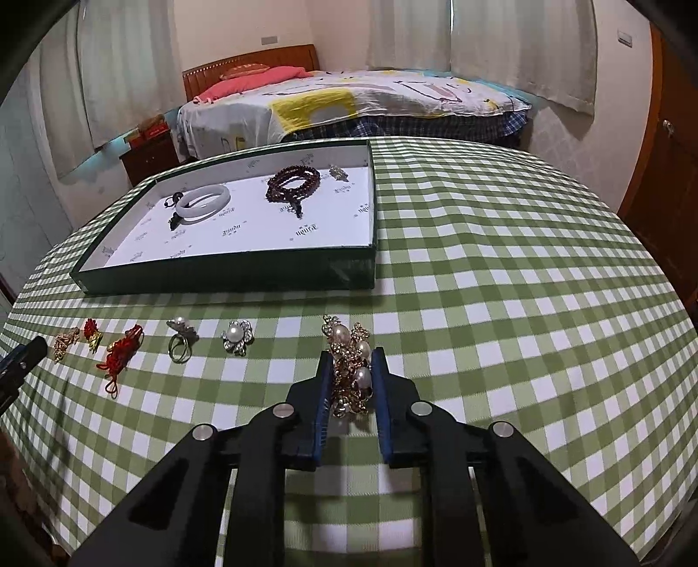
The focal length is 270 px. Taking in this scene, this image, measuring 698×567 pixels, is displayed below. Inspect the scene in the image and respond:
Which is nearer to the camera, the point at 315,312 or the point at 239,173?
the point at 315,312

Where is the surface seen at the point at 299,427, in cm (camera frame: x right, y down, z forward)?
(-1.5, 3.9, 7.0)

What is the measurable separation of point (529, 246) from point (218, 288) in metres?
0.251

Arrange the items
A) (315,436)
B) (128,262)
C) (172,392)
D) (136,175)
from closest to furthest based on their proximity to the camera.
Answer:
(315,436)
(172,392)
(128,262)
(136,175)

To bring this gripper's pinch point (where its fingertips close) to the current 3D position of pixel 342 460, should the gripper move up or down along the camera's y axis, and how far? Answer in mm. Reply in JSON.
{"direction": "down", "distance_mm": 39}

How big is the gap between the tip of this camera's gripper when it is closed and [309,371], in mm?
25

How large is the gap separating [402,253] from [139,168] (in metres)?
2.284

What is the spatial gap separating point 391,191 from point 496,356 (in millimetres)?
194

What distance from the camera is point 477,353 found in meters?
0.134

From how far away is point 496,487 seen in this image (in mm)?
45

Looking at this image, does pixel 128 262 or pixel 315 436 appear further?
pixel 128 262

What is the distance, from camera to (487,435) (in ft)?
0.199

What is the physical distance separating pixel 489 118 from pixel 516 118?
27.2 cm

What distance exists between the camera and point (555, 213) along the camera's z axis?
0.231 meters

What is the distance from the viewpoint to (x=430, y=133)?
742mm

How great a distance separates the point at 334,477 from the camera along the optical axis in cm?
9.8

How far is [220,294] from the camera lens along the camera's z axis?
0.581 feet

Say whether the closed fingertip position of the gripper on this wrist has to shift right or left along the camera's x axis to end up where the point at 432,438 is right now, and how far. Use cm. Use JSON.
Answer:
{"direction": "right", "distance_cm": 2.0}

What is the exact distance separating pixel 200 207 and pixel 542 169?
19.68 inches

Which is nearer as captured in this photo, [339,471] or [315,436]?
[315,436]

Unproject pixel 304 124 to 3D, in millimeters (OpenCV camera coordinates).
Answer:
(-107, -373, 503)

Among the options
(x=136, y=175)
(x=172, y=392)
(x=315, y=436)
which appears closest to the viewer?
(x=315, y=436)

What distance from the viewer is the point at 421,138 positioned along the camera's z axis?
443 millimetres

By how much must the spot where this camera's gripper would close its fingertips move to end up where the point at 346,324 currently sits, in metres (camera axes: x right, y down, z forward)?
(-0.005, -0.018, 0.025)

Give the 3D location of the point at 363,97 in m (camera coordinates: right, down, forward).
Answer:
(0.028, -0.491, 0.541)

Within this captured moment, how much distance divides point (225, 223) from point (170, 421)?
0.626 feet

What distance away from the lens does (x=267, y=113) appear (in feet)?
1.489
